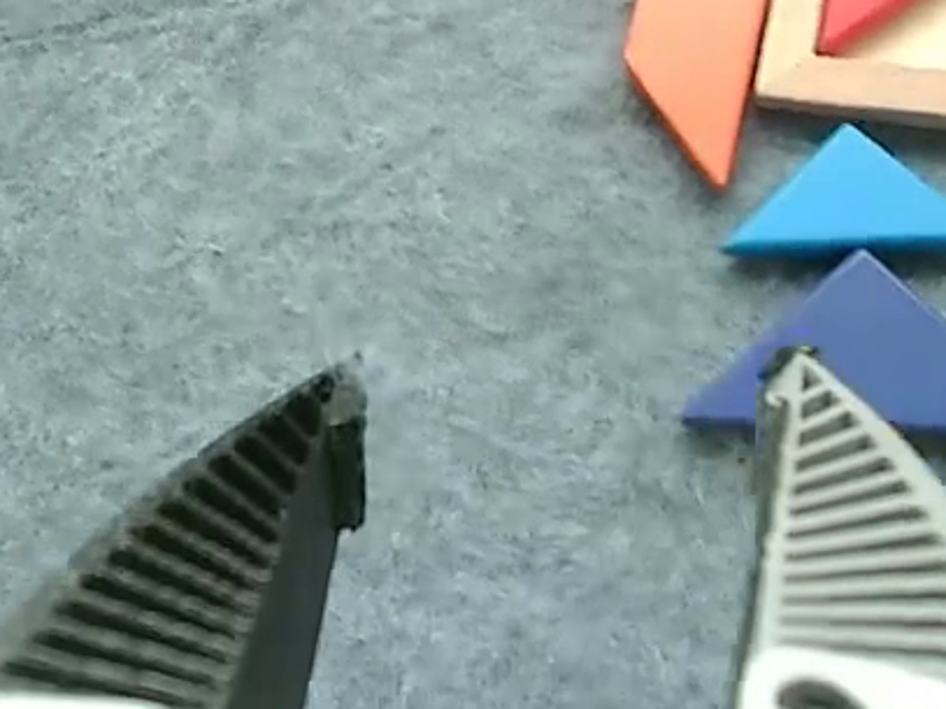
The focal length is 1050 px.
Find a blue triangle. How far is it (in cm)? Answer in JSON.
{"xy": [851, 198], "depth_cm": 19.8}
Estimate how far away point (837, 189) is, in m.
0.199
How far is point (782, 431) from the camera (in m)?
0.107
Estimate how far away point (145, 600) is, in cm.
9.0
